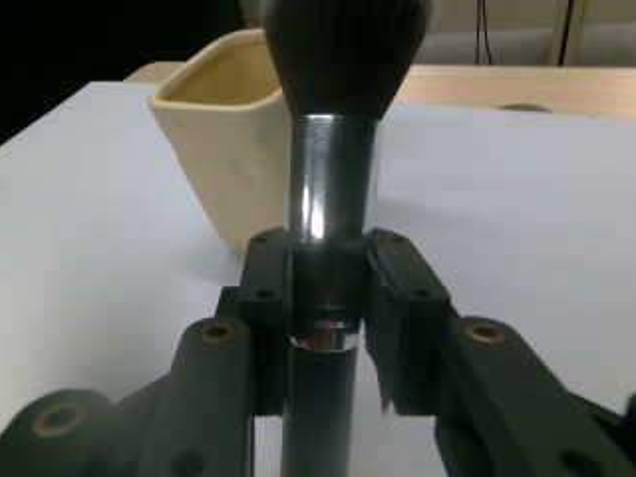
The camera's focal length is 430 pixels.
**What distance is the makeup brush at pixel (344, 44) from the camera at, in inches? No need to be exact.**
Looks like 3in.

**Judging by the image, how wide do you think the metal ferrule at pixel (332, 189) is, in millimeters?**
Around 15mm, I'd say.

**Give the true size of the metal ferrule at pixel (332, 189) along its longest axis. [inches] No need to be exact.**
I'd guess 2in.

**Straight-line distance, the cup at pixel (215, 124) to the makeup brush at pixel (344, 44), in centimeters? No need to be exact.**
roughly 13cm

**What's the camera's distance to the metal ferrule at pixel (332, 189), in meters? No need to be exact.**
0.08m.

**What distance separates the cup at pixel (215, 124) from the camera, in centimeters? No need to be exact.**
19cm from the camera.

